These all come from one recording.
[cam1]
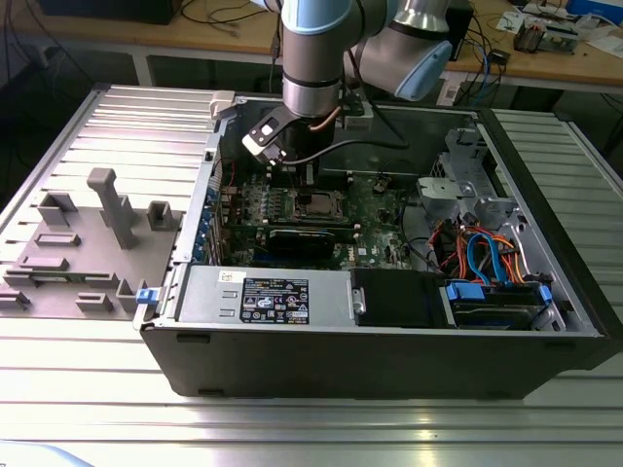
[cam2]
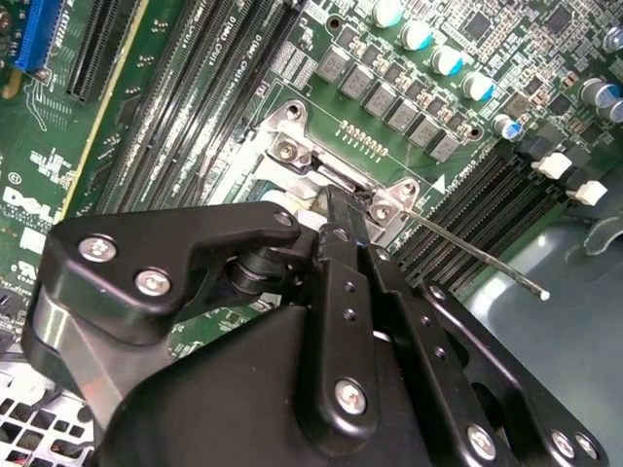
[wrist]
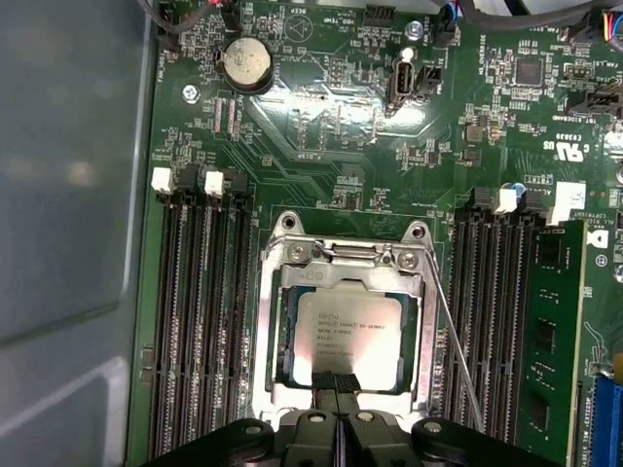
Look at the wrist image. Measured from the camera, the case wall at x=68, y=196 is 118 millimetres away.
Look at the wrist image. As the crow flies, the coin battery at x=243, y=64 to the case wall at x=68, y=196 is 87 millimetres.
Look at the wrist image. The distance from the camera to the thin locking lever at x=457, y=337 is 165 millimetres.
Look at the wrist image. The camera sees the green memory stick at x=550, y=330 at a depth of 147 millimetres.
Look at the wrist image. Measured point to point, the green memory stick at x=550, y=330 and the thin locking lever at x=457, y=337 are 35 millimetres apart.
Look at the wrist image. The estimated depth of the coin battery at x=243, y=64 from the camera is 160 millimetres.
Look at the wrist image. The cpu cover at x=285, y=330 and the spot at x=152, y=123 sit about 106 millimetres from each other.
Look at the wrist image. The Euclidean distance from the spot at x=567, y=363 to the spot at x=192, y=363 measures 146 millimetres.
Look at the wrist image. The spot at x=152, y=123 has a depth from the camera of 166 millimetres.
